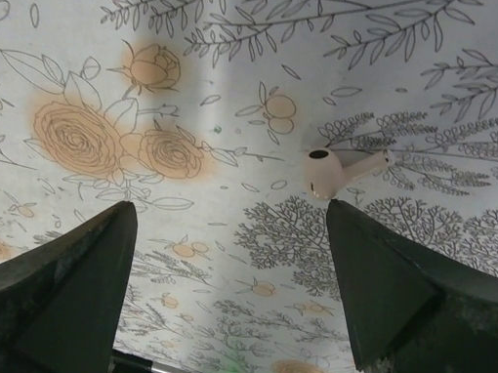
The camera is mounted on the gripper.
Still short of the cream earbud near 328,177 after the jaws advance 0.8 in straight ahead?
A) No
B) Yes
A

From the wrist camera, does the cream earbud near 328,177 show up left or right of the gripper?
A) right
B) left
A

